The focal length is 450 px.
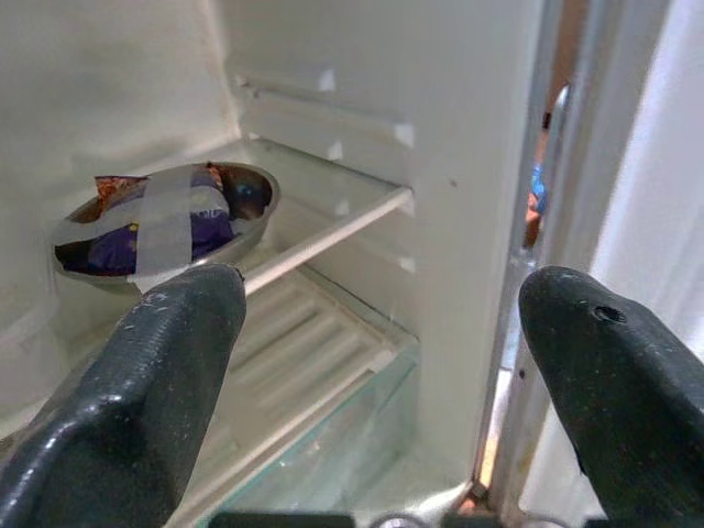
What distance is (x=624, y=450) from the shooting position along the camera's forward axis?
0.227 ft

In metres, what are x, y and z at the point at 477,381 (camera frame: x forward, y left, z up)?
(0.459, -0.125, -0.121)

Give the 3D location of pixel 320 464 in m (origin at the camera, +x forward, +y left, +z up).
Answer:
(0.470, 0.037, -0.212)

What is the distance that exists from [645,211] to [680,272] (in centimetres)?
4.4

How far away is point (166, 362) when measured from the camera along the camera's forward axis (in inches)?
2.55

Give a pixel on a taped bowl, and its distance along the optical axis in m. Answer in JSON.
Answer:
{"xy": [165, 220], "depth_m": 0.313}

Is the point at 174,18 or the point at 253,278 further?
the point at 174,18

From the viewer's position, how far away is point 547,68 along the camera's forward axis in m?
0.252

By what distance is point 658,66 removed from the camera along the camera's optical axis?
213mm

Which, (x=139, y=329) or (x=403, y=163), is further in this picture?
(x=403, y=163)

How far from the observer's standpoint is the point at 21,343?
0.734 ft

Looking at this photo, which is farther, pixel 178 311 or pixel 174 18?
pixel 174 18

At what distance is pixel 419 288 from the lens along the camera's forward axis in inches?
17.46

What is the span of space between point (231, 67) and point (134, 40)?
0.093 m

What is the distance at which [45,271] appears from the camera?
0.281m

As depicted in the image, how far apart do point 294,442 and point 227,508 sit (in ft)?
0.247

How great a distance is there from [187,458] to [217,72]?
0.494m

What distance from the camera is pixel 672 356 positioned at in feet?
0.212
